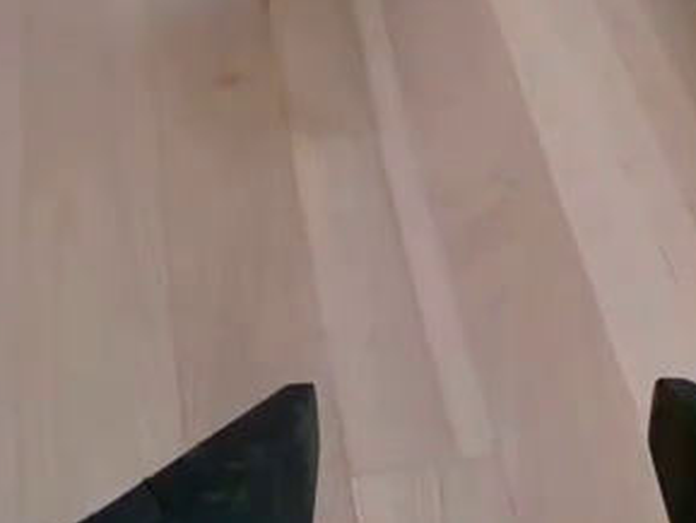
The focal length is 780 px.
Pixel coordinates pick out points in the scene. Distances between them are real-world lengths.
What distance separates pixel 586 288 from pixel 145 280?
15.0 cm

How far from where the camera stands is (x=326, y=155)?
0.967ft

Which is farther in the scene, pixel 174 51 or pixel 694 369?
pixel 174 51

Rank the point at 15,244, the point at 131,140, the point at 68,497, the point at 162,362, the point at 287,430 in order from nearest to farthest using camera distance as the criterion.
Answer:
the point at 287,430
the point at 68,497
the point at 162,362
the point at 15,244
the point at 131,140

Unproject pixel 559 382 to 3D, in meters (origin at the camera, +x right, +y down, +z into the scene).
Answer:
(0.069, 0.039, 0.251)

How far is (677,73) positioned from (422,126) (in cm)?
11.2

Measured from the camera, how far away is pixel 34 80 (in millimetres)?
309

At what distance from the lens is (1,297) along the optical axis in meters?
0.264

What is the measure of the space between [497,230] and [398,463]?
9.2 cm

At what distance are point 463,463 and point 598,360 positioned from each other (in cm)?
5.9

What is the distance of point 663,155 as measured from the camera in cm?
29.8

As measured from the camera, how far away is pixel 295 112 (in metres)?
0.305

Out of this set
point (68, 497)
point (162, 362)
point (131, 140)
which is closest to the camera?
point (68, 497)

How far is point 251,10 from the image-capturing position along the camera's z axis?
1.084ft

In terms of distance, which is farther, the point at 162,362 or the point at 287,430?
the point at 162,362

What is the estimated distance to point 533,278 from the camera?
27.0cm

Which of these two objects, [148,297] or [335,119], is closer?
[148,297]

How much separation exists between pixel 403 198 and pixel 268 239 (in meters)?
0.051

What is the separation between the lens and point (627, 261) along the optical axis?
274 millimetres

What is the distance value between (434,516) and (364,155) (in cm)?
13.4

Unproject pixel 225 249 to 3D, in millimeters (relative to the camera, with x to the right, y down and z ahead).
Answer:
(-42, -4, 274)

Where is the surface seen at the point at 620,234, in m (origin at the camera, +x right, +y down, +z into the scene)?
(0.099, -0.010, 0.280)

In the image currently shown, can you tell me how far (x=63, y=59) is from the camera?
1.034 feet
